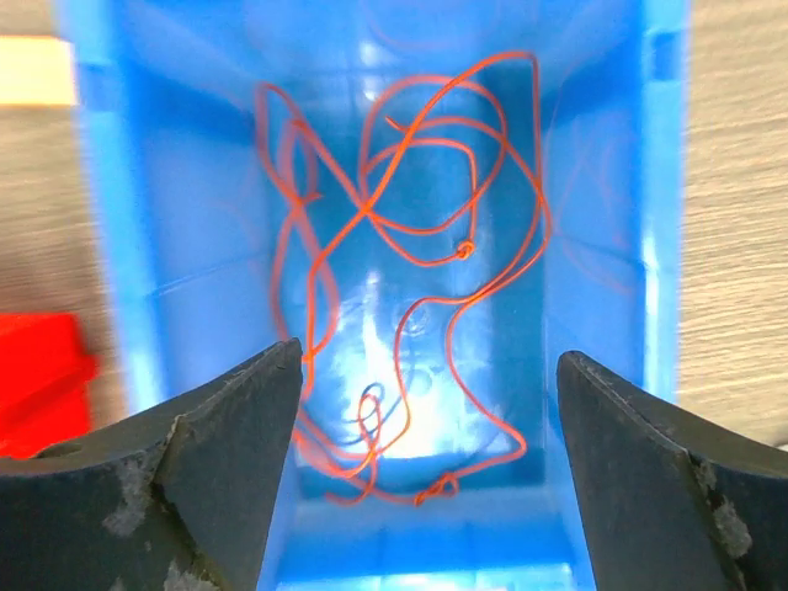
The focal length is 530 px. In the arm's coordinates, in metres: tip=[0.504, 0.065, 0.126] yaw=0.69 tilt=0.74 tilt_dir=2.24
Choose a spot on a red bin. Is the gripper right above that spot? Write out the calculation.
Red bin: at (5, 368)
Where the gripper would land: (426, 302)
Gap right in the picture ~ -0.158 m
Gap up in the picture ~ -0.017 m
Picture right, in the arm's axes = (cos(yaw), sin(yaw)) = (cos(0.69), sin(0.69)) = (0.771, 0.637)
Picture up, in the arm's axes = (-sin(yaw), cos(yaw)) = (-0.637, 0.771)
Move = gap right * picture right + gap up * picture up = -0.158 * (0.771, 0.637) + (-0.017) * (-0.637, 0.771) = (-0.111, -0.114) m
Goal = tip + move = (0.504, 0.065) + (-0.111, -0.114) = (0.393, -0.049) m
Length of the move = sqrt((-0.111)**2 + (-0.114)**2) = 0.159 m
Lined up (within 0.02 m)? 0.159 >= 0.02, so no
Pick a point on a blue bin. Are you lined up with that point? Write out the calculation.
Blue bin: at (175, 56)
Where the gripper would land: (426, 302)
Gap right in the picture ~ -0.074 m
Gap up in the picture ~ 0.085 m
Picture right, in the arm's axes = (cos(yaw), sin(yaw)) = (cos(0.69), sin(0.69)) = (0.771, 0.637)
Picture up, in the arm's axes = (-sin(yaw), cos(yaw)) = (-0.637, 0.771)
Move = gap right * picture right + gap up * picture up = -0.074 * (0.771, 0.637) + 0.085 * (-0.637, 0.771) = (-0.111, 0.018) m
Goal = tip + move = (0.504, 0.065) + (-0.111, 0.018) = (0.393, 0.083) m
Length of the move = sqrt((-0.111)**2 + 0.018**2) = 0.112 m
Lined up (within 0.02 m)? 0.112 >= 0.02, so no
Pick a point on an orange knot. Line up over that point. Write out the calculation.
Orange knot: at (447, 485)
Where the gripper would land: (426, 302)
Gap right in the picture ~ 0.011 m
Gap up in the picture ~ -0.096 m
Picture right, in the arm's axes = (cos(yaw), sin(yaw)) = (cos(0.69), sin(0.69)) = (0.771, 0.637)
Picture up, in the arm's axes = (-sin(yaw), cos(yaw)) = (-0.637, 0.771)
Move = gap right * picture right + gap up * picture up = 0.011 * (0.771, 0.637) + (-0.096) * (-0.637, 0.771) = (0.070, -0.067) m
Goal = tip + move = (0.504, 0.065) + (0.070, -0.067) = (0.574, -0.002) m
Length of the move = sqrt(0.070**2 + (-0.067)**2) = 0.097 m
Lined up already (within 0.02 m)? 0.097 >= 0.02, so no
